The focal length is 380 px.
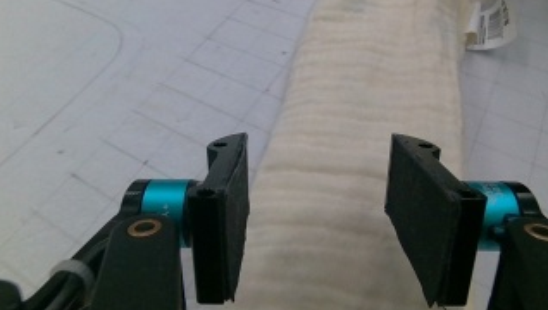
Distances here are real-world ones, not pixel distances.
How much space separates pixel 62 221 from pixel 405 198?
12.9cm

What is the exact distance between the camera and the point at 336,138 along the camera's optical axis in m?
0.162

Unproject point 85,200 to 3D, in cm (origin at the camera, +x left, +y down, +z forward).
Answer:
(7.6, 1.8, 15.3)

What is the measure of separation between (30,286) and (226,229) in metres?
0.100

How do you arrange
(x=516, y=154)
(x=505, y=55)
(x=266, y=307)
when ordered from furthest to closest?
(x=505, y=55) > (x=516, y=154) > (x=266, y=307)

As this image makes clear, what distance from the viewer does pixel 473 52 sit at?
188 millimetres

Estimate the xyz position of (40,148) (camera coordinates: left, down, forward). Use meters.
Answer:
(0.103, -0.003, 0.167)

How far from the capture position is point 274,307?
0.417 feet

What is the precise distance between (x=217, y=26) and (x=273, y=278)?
14.1 cm

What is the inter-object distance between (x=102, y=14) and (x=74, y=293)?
0.201 meters

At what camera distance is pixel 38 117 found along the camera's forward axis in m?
0.177

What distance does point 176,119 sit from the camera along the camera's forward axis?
0.173 metres

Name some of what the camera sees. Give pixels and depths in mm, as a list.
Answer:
- small paper tag (488, 21): 199 mm

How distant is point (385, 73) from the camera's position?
17.3 cm

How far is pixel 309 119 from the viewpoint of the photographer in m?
0.168

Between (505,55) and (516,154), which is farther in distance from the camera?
(505,55)

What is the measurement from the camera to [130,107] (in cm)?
17.8

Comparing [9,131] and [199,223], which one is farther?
[9,131]
